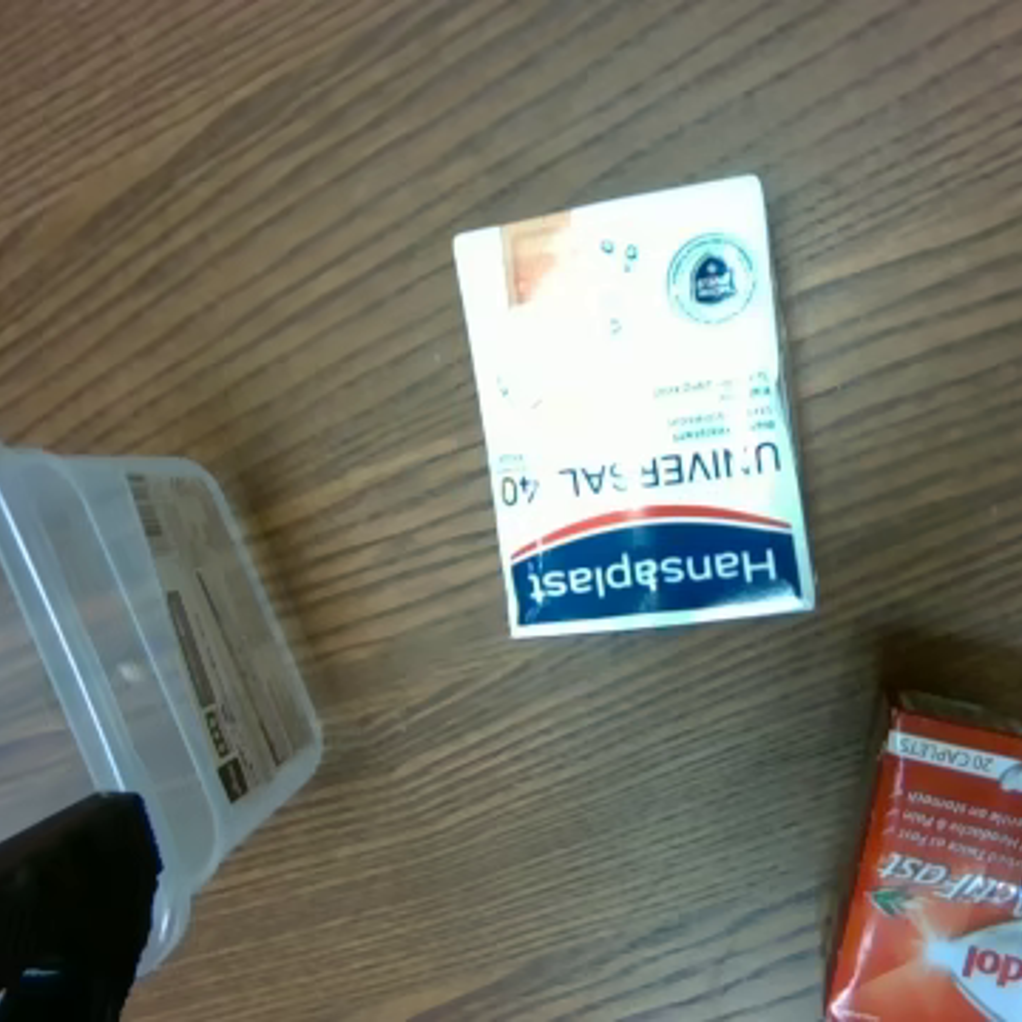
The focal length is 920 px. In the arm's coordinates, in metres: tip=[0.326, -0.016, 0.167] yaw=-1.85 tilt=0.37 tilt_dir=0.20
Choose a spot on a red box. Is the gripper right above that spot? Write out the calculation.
Red box: at (938, 960)
Going straight down, the gripper lands at: (680, 592)
Gap right in the picture ≈ 0.067 m
Gap up in the picture ≈ -0.094 m
Picture right, in the arm's axes = (cos(yaw), sin(yaw)) = (cos(-1.85), sin(-1.85)) = (-0.276, -0.961)
Picture up, in the arm's axes = (-sin(yaw), cos(yaw)) = (0.961, -0.276)
Move = gap right × picture right + gap up × picture up = 0.067 × (-0.276, -0.961) + (-0.094) × (0.961, -0.276) = (-0.109, -0.038) m
Target = tip + move = (0.326, -0.016) + (-0.109, -0.038) = (0.217, -0.054) m
Distance to move = √((-0.109)² + (-0.038)²) = 0.115 m
Lined up (within 0.02 m)? 0.115 ≥ 0.02, so no
